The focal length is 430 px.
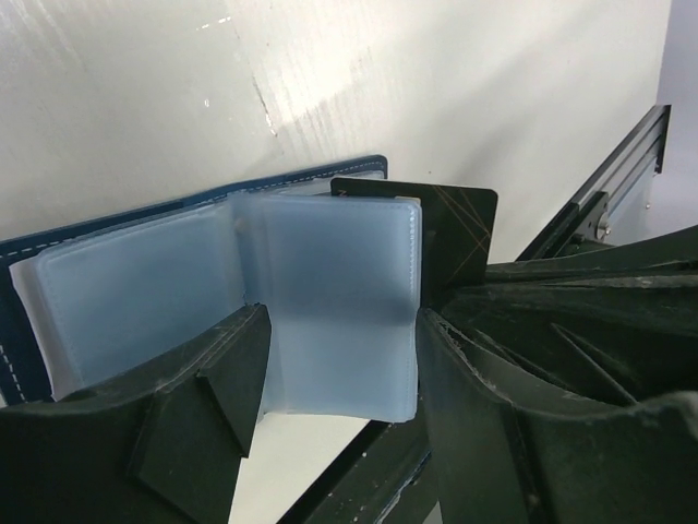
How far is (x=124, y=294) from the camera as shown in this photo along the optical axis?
0.130 meters

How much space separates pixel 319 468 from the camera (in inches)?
9.26

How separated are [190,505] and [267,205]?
0.298 feet

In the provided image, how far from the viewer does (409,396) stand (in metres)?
0.162

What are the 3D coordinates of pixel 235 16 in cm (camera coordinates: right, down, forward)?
(-3.7, -8.0, 13.9)

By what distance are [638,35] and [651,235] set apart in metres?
0.357

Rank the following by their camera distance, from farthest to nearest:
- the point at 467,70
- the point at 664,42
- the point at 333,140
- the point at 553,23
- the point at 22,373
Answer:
the point at 664,42
the point at 553,23
the point at 467,70
the point at 333,140
the point at 22,373

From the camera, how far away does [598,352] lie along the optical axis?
0.138 m

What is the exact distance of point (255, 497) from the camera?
20.6 cm

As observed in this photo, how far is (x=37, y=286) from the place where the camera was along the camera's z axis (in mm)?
114

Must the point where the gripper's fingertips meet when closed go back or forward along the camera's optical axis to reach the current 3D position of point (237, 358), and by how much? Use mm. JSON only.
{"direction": "back", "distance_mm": 39}

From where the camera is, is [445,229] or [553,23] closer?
[445,229]

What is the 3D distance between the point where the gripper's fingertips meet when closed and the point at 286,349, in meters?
0.029

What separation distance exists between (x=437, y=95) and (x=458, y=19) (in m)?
0.039

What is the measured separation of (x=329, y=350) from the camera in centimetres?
16.0

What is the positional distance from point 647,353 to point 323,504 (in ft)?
0.641

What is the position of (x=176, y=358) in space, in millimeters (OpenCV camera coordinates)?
(-38, 21, 94)

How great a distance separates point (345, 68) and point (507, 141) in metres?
0.154

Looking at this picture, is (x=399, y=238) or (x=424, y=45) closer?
(x=399, y=238)

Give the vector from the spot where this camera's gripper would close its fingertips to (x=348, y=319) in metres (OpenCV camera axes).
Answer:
(0.004, 0.004, 0.005)

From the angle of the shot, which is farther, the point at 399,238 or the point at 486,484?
the point at 399,238

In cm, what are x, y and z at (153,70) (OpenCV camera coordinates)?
(-5.8, -5.7, 12.6)

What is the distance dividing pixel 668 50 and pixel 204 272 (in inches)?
24.75

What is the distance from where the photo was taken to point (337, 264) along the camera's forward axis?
0.147 m

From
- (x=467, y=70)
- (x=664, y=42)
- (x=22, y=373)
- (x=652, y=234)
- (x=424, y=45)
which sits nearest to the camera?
(x=22, y=373)

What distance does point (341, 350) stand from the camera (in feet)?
0.523

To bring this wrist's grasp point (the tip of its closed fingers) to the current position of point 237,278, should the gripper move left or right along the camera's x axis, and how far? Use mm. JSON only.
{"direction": "left", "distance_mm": 36}
